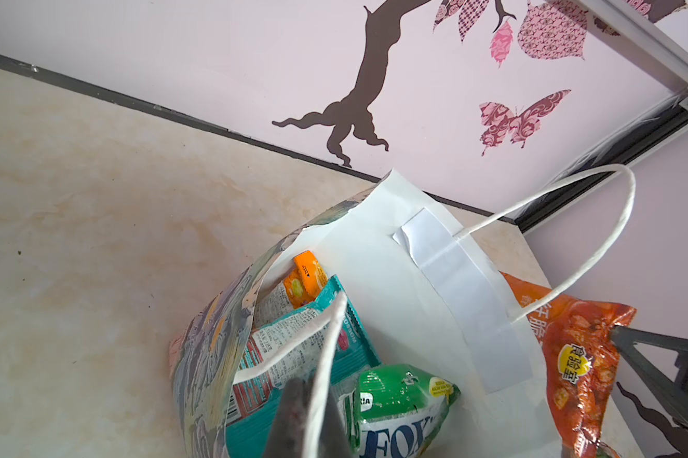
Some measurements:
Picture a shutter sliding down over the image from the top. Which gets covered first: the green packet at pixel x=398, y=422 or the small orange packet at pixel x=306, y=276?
the small orange packet
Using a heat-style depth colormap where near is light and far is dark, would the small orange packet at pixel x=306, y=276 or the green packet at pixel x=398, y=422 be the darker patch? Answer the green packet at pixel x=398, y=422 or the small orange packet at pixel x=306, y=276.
the small orange packet
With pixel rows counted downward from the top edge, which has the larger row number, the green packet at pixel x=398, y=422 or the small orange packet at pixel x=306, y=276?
the green packet
